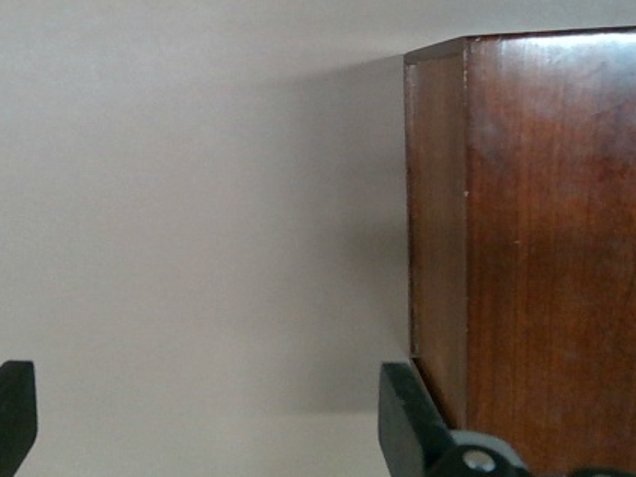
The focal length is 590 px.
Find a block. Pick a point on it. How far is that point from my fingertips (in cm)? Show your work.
Where the fingertips would meet: pixel (206, 393), depth ≈ 16.4 cm
Block: pixel (565, 150), depth ≈ 41.8 cm
Ahead = object depth - fingertip depth = 41.8 - 16.4 = 25.4 cm
Right of the fingertips ≈ 24.2 cm
Down from the fingertips ≈ -7.8 cm
Straight-line distance = √(ahead² + right² + down²) = √(25.4² + 24.2² + (-7.8)²) = 35.9 cm
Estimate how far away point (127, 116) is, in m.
0.65
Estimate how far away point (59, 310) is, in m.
0.69
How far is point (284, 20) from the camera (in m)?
0.63
